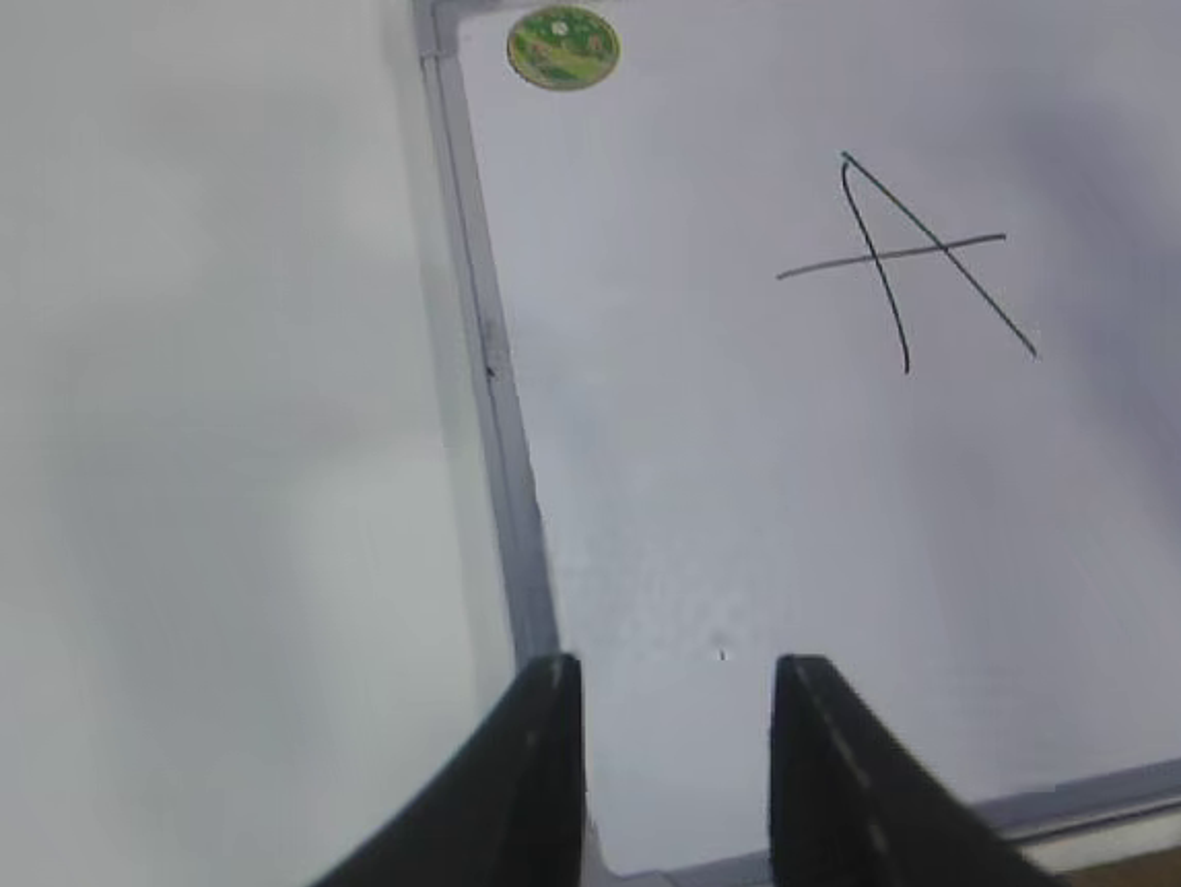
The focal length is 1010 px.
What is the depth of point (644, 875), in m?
0.379
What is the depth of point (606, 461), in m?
0.441
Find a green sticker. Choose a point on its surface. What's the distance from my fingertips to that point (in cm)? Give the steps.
Where the fingertips would meet: at (678, 728), depth ≈ 12.0 cm
Green sticker: at (563, 46), depth ≈ 52.8 cm
Ahead = object depth - fingertip depth = 52.8 - 12.0 = 40.8 cm
Right of the fingertips ≈ -5.2 cm
Down from the fingertips ≈ -24.7 cm
Distance = √(ahead² + right² + down²) = √(40.8² + (-5.2)² + (-24.7)²) = 48.0 cm
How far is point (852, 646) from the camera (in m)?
0.418
